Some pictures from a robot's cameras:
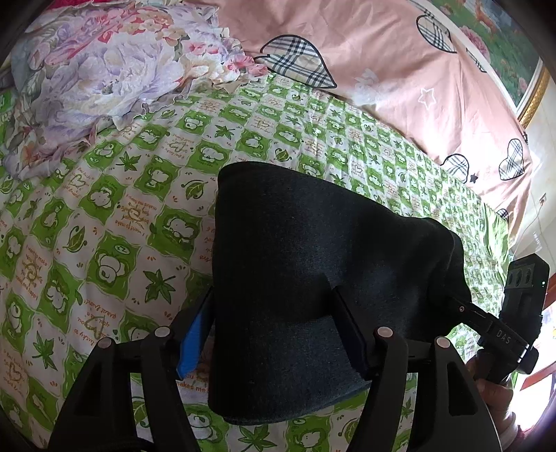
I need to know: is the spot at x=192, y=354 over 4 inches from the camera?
No.
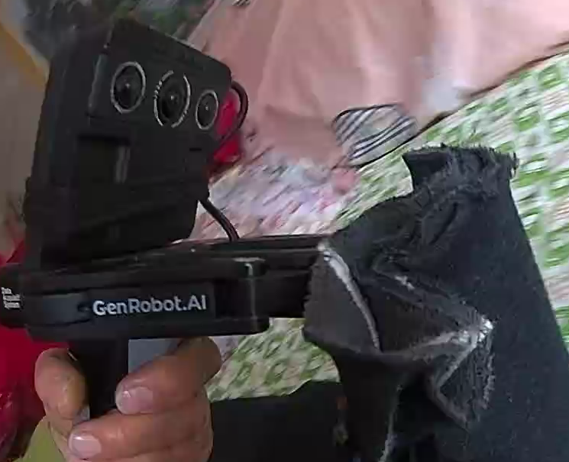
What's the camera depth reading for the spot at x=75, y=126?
About 5.4 inches.
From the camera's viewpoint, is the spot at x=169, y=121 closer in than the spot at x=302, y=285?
No.
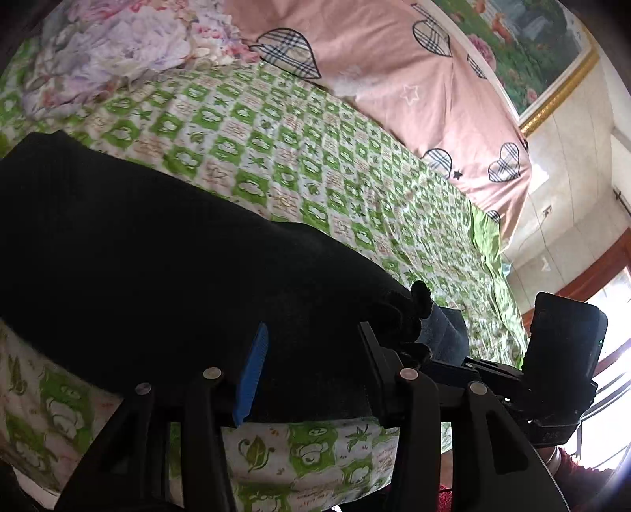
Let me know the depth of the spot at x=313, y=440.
About 5.3 inches.
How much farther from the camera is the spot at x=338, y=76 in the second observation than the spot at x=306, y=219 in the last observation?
18.5 inches.
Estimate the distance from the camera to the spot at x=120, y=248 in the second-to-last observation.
About 6.3 inches.
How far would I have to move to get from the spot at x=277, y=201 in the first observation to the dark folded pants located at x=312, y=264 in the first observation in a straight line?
About 1.6 inches.
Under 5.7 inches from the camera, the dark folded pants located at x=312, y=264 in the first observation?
Yes.
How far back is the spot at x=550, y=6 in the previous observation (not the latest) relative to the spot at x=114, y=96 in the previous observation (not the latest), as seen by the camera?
About 13.3 inches.
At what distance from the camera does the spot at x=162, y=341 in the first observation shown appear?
About 2.6 inches.
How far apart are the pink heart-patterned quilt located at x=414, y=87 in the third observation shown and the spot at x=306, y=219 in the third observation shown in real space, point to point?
About 20.2 inches.
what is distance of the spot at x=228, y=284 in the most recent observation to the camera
About 5.5 inches.
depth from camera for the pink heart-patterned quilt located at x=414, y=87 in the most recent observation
About 17.6 inches.
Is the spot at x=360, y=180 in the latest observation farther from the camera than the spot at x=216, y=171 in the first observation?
Yes.
